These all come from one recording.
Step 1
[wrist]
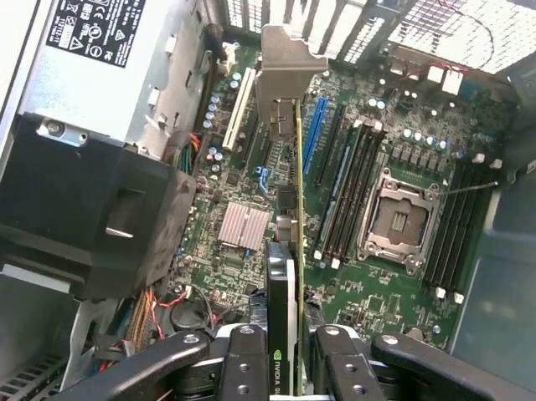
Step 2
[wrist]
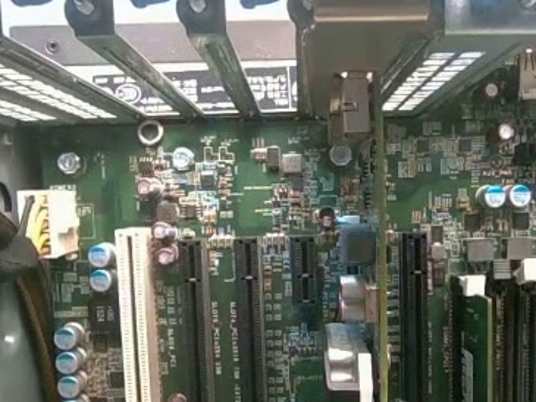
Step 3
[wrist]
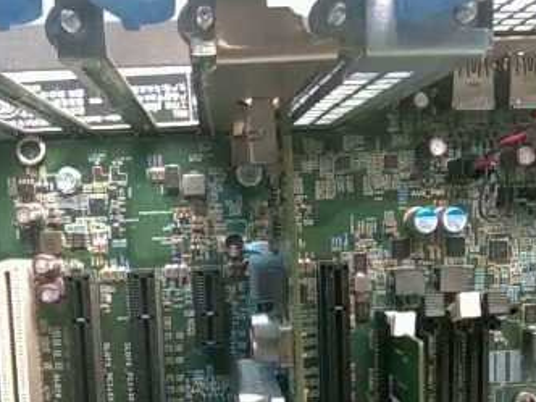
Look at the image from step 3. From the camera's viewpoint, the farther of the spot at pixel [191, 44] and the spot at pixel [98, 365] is the spot at pixel [98, 365].
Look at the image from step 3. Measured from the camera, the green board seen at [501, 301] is 20.0 cm away.
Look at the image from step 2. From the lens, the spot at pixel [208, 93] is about 22.2 cm away.
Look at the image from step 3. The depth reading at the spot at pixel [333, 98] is 14.8 cm.
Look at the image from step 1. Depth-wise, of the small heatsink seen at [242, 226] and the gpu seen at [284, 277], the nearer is the gpu.
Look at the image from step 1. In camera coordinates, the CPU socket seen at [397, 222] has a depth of 35.1 cm.
